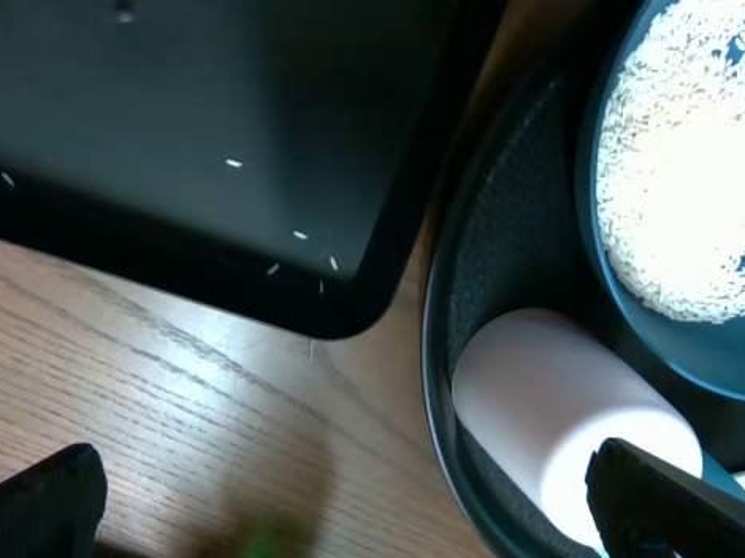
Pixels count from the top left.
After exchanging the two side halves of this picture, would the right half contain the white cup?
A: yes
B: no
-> B
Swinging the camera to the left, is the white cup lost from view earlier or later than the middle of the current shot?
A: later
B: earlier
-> B
